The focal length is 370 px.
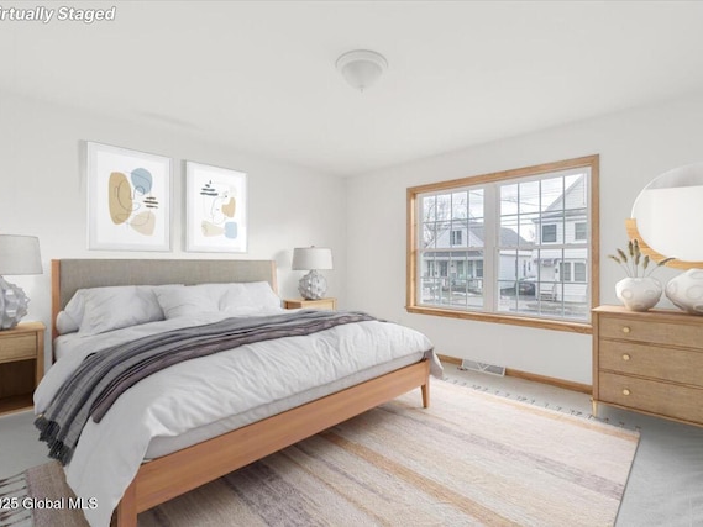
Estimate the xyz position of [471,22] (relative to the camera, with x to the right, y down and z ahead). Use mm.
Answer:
(641, -1283, 1938)

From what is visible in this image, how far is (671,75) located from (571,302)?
192cm

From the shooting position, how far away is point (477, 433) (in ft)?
7.96

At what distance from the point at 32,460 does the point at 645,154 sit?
186 inches

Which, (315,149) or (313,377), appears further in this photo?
(315,149)

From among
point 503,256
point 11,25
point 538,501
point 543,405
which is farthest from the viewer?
point 503,256

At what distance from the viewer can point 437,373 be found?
2.97 metres

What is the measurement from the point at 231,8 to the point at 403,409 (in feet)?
9.18

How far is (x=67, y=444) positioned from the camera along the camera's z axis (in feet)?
5.45

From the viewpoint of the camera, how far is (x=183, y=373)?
1.68m

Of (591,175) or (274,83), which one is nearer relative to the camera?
(274,83)

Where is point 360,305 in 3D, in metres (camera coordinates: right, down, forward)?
(0.13, 0.59, 5.18)

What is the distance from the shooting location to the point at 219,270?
396 centimetres

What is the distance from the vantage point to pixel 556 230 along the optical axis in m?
3.52

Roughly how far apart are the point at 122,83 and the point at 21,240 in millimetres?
1280

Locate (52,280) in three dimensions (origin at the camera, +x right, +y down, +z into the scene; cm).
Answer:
(-240, 14, 308)

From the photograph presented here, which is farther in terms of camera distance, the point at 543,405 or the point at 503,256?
the point at 503,256

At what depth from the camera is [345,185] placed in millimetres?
5411

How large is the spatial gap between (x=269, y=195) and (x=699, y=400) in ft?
14.0

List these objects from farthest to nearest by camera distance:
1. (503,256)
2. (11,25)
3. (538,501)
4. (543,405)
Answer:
(503,256), (543,405), (11,25), (538,501)

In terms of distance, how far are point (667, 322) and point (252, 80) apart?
3250 millimetres

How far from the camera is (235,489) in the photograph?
1.90 m

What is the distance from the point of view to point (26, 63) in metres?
2.48
